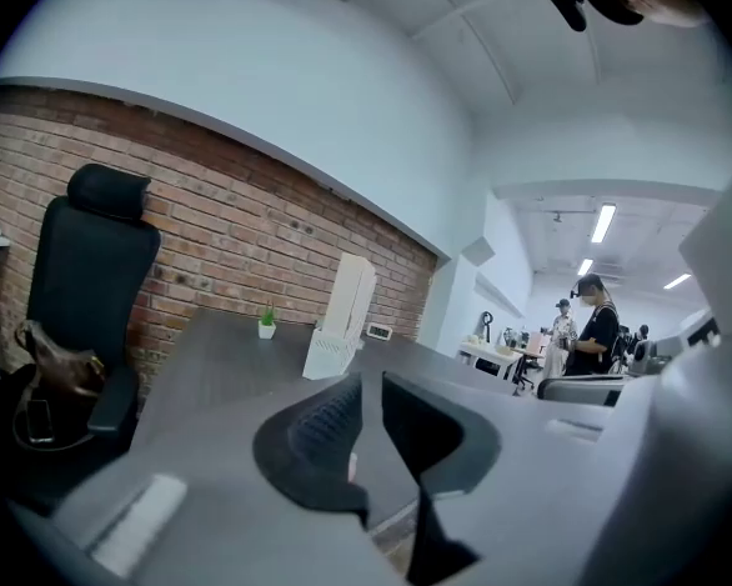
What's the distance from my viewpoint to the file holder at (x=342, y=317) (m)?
0.438
